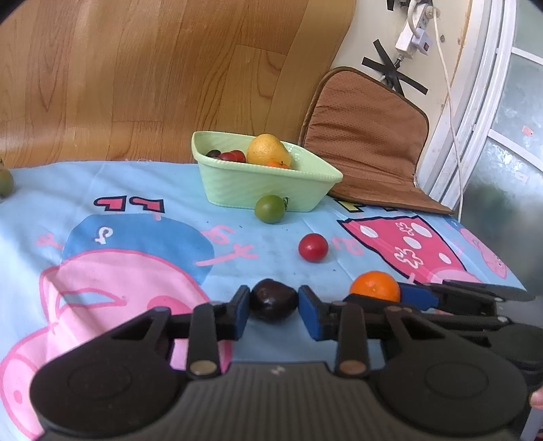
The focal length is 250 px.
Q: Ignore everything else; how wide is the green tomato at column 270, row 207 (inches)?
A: approximately 1.1 inches
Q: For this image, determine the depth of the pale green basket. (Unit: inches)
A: approximately 9.4 inches
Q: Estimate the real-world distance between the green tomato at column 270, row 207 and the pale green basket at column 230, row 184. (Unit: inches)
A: approximately 1.8 inches
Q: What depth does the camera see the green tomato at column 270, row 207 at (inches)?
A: approximately 9.6 inches
